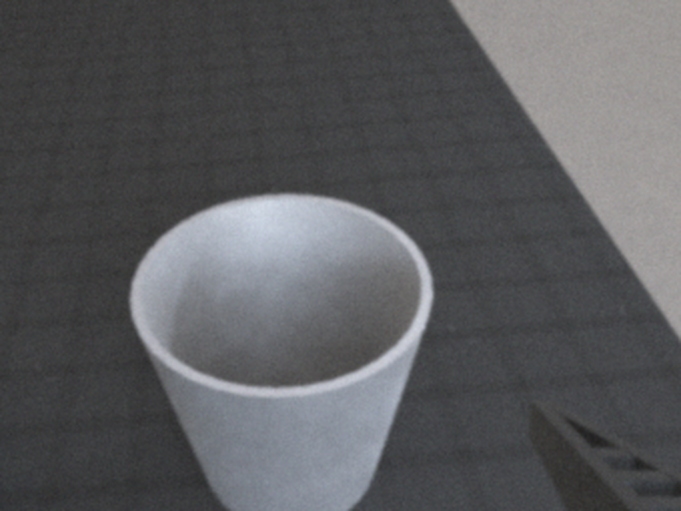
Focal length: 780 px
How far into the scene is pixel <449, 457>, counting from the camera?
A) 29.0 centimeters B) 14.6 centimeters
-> A
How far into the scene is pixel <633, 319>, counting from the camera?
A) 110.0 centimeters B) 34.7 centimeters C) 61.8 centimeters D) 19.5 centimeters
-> B
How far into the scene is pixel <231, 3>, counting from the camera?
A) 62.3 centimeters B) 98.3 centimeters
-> A
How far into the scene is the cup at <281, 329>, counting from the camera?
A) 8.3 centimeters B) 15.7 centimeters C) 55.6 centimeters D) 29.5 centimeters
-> D
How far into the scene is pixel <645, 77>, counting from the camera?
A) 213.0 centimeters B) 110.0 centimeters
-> A
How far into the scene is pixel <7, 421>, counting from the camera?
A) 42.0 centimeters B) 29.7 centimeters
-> B
